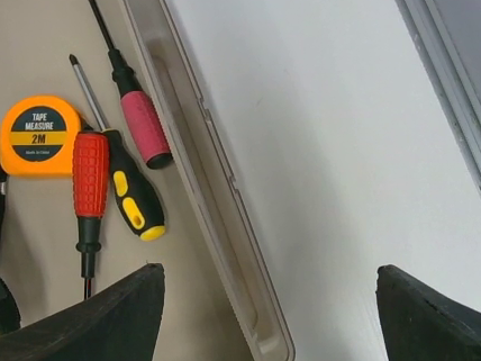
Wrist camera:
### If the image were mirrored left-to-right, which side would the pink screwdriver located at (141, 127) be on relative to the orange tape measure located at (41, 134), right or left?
left

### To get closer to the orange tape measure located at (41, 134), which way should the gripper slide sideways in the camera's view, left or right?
left

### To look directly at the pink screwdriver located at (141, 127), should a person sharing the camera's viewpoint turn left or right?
left

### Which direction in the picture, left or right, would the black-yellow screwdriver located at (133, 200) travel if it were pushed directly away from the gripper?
left

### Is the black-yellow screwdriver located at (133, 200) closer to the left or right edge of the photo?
left

